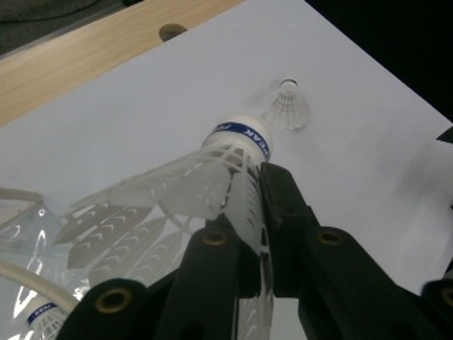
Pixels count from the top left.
To pick up the white shuttlecock at x=286, y=115, how wide is it across in cm?
6.2 centimeters
What is the distance between the camera and the white shuttlecock at x=286, y=115 in cm?
44.1 centimeters
